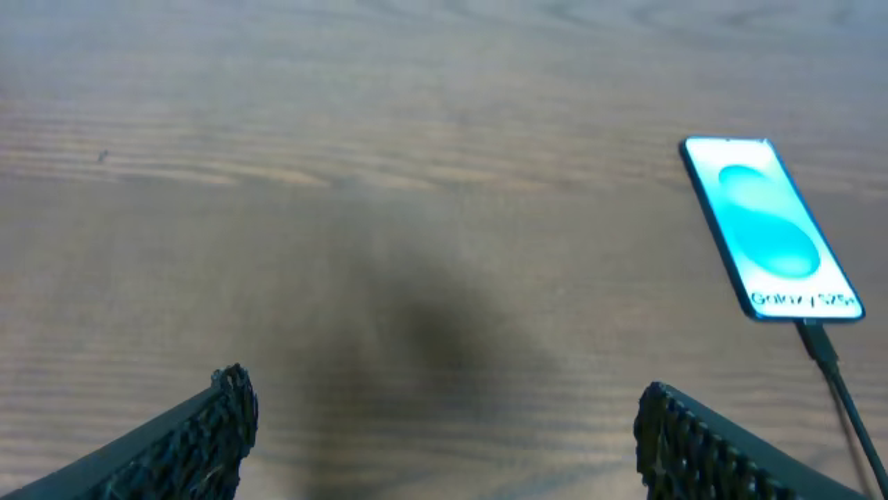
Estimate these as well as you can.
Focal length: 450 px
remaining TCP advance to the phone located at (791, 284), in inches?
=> 7.0in or so.
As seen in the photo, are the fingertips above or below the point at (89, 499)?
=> The fingertips appear above the point at (89, 499) in the photo.
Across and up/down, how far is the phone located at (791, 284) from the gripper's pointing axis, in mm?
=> Go 221mm to the right and 73mm down.
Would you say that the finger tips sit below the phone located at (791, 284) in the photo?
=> Yes.
